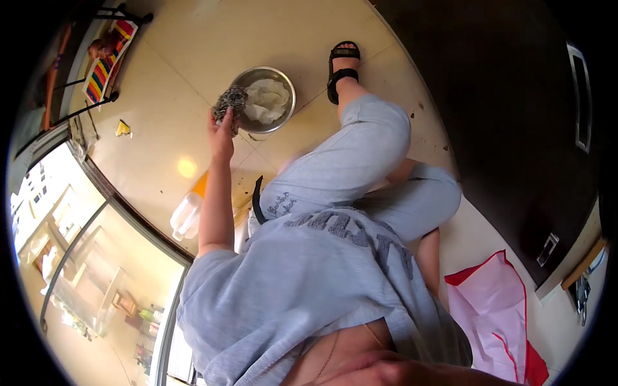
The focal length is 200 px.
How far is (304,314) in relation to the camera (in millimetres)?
132

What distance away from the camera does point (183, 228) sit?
1.772 ft

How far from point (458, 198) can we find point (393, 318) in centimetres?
38.2

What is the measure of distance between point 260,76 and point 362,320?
69.7 centimetres

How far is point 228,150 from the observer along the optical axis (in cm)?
37.7

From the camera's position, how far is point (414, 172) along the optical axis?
0.457m

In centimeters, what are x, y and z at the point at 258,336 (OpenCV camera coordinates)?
(-4.2, 10.6, 11.8)

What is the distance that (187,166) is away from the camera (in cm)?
77.3

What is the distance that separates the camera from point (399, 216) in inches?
17.43

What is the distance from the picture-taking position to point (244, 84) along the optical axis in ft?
1.776

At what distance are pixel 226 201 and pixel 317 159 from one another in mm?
200

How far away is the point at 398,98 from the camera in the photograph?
65.6 centimetres

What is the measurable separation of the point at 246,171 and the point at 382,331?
74.7 cm

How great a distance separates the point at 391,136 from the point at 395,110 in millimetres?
57

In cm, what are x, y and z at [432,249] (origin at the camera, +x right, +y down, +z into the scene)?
(30.6, 13.4, 42.8)

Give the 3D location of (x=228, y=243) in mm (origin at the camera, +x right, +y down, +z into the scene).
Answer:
(-165, 92, 353)

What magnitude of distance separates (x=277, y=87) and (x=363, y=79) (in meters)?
0.318

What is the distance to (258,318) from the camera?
0.139 m
